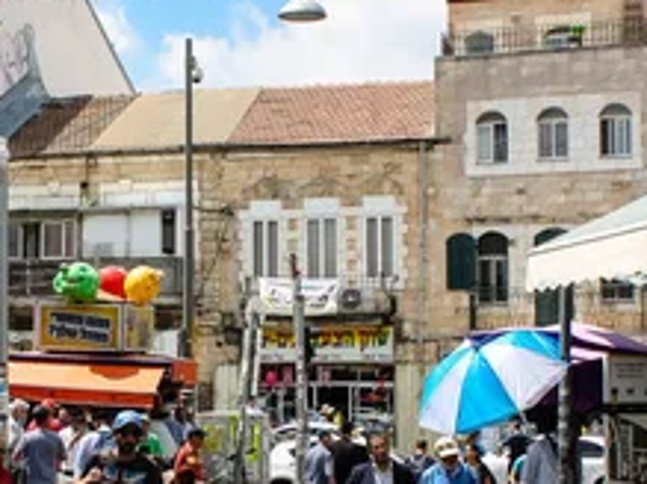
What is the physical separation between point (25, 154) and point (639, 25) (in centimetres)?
1705

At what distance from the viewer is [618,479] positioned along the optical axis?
1176 cm

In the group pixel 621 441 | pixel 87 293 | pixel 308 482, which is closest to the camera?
pixel 621 441

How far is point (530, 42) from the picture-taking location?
39.8 metres

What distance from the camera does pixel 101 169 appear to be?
39.8m

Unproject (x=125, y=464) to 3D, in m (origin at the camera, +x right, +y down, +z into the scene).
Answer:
(-1.27, 1.43, 9.17)

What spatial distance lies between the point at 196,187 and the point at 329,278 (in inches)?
172

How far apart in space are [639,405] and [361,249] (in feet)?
91.1

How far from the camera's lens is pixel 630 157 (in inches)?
1513

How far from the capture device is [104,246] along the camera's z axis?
39769 millimetres

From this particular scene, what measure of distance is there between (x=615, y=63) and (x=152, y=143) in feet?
40.8

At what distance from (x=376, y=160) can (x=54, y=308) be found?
17988 millimetres

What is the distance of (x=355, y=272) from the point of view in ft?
128

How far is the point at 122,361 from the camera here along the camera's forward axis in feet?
72.9

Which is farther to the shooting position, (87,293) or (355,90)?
(355,90)

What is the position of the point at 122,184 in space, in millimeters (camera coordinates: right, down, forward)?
(-5514, -1587, 39558)

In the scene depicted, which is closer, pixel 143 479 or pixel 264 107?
pixel 143 479

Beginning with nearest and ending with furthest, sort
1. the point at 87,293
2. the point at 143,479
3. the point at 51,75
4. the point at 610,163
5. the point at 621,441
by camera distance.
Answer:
the point at 143,479 → the point at 621,441 → the point at 87,293 → the point at 610,163 → the point at 51,75

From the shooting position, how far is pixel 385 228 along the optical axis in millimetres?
39093

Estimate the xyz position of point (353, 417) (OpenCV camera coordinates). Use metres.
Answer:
(0.77, 4.66, 38.45)

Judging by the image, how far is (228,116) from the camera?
41720 millimetres

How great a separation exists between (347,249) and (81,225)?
7.41 meters

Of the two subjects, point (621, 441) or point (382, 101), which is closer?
point (621, 441)
